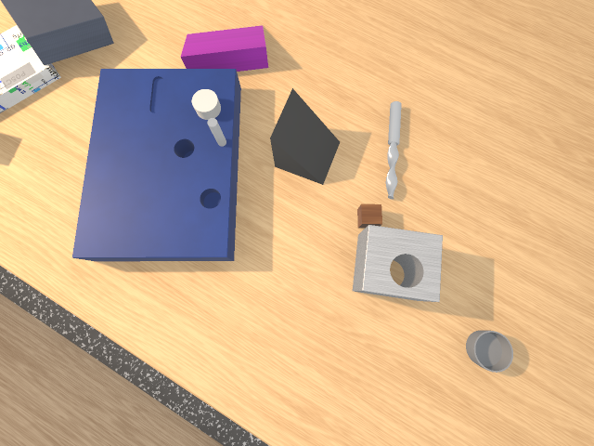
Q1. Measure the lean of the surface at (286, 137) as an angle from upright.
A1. 40°

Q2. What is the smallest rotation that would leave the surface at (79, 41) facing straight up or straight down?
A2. 90°

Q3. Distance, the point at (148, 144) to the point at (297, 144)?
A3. 6.0 inches

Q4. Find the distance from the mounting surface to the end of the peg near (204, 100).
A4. 0.6 inches

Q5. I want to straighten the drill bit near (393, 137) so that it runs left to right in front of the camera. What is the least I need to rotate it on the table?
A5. 83°

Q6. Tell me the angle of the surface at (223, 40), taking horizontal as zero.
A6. 29°

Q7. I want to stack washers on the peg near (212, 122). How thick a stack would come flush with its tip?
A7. 1.5 inches

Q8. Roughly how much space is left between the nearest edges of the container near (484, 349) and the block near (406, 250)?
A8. 2.3 inches

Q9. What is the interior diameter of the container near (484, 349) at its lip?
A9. 1.3 inches

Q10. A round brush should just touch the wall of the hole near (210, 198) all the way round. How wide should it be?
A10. 0.8 inches

